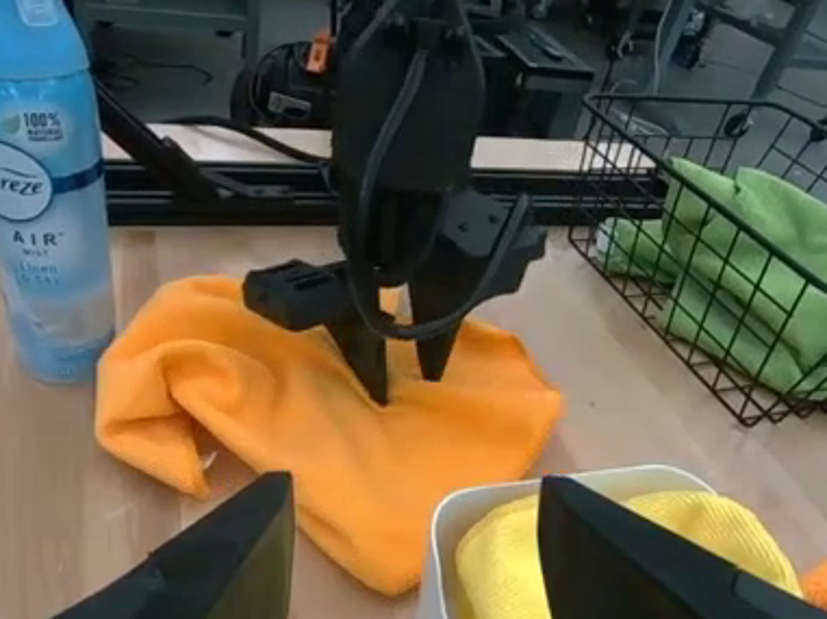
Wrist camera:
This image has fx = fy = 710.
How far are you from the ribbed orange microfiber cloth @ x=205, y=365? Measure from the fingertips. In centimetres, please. approx 28.1cm
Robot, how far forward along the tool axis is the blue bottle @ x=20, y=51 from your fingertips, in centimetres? Looks like 22.2cm.
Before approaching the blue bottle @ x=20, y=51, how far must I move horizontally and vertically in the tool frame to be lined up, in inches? It's 5.9in left and 3.2in up in the gripper's frame.
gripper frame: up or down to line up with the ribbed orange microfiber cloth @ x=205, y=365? Go down.
